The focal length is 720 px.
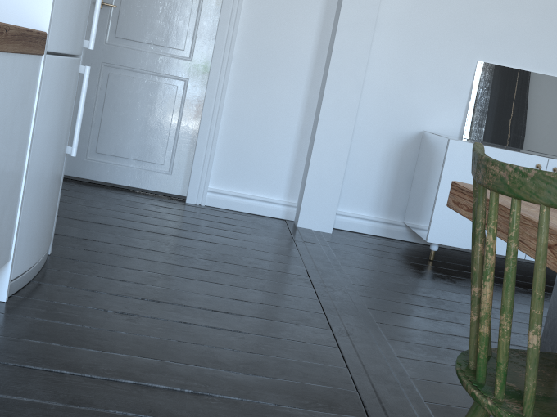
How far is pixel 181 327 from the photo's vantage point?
2441mm

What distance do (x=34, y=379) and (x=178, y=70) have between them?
2.94 m

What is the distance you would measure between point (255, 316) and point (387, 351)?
0.50 metres

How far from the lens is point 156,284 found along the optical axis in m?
2.84

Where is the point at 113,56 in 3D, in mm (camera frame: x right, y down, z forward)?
(-1032, -955, 4459)

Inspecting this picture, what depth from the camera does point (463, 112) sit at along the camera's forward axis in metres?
4.65

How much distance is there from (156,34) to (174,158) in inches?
31.0

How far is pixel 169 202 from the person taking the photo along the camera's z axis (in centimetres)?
450

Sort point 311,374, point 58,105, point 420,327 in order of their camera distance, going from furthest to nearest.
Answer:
1. point 420,327
2. point 58,105
3. point 311,374

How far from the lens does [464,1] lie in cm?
451

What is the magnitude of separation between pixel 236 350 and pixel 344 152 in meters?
2.31

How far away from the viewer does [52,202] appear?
106 inches

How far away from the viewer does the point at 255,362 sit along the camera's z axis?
2.27 meters

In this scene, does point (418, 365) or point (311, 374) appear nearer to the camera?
point (311, 374)

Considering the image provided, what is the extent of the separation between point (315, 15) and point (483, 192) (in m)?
3.45

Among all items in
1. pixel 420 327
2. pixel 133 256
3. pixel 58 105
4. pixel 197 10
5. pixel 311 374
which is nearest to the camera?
pixel 311 374

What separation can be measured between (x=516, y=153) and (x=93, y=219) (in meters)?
2.39

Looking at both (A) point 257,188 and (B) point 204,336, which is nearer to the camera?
(B) point 204,336

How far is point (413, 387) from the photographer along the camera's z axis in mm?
2318

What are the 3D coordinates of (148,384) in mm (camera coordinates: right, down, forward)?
(-350, 474, 1975)

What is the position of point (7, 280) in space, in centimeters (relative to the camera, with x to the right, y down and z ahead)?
(-87, 23, 234)

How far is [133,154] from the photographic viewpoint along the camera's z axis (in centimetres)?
459

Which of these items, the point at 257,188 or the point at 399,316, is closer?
the point at 399,316
